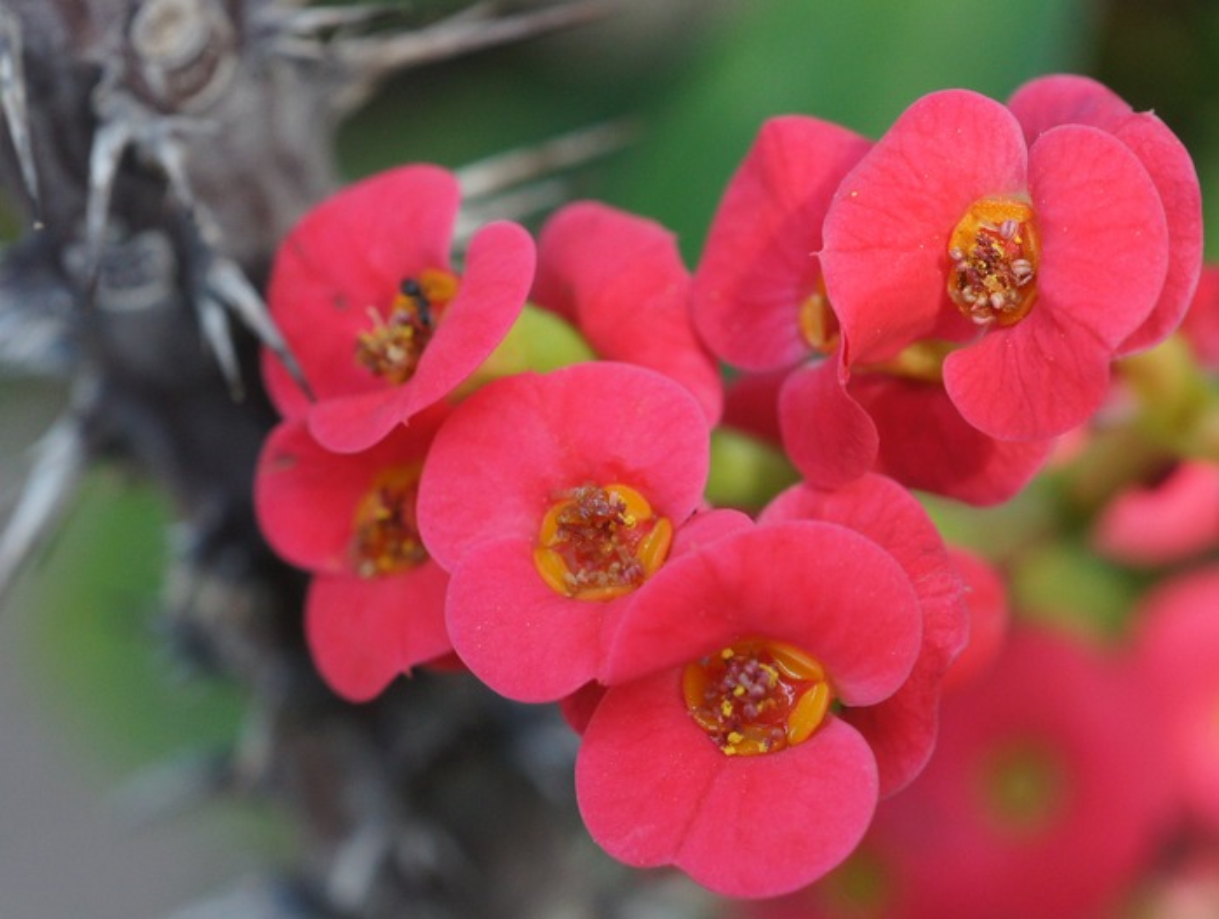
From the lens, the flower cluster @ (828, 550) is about 7.3 cm away.
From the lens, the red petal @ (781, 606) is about 7.5 cm away.
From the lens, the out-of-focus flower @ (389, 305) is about 8.8 cm away.
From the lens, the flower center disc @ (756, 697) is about 7.7 cm away.
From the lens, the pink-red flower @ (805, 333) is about 8.5 cm away.
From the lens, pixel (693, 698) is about 7.8 cm away.
